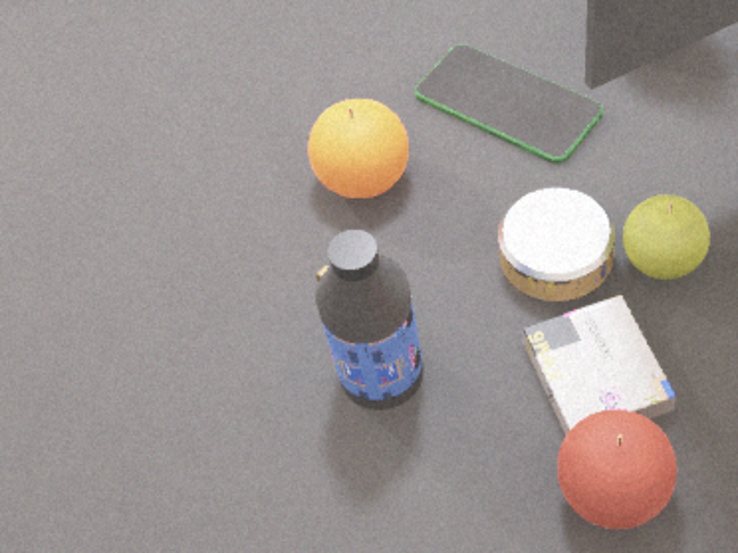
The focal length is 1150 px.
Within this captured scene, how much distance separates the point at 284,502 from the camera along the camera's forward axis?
772 mm

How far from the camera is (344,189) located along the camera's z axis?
877 mm

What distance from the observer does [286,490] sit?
0.777 metres

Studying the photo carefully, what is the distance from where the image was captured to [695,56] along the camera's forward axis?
3.130ft

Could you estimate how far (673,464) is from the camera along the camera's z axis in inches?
27.45

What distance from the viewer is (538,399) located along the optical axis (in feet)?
2.593

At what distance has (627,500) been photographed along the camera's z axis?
682mm

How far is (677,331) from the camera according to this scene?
80.6 cm
